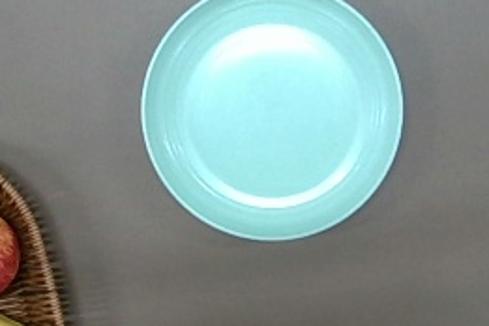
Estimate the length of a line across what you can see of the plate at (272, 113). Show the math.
Actual size ≈ 19.8 cm
Edge pixels: (141, 97), (402, 123)
Size in pixels = √((402 - 141)² + (123 - 97)²) = 262 px
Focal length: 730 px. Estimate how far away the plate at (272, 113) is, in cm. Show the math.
Depth = focal length · actual size / size in pixels = 730 · 19.8 / 262 = 55.2 cm
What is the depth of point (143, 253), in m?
0.592
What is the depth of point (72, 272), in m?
0.598
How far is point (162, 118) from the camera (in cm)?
56.3
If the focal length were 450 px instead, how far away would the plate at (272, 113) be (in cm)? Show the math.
Depth = focal length · actual size / size in pixels = 450 · 19.8 / 262 = 34.0 cm
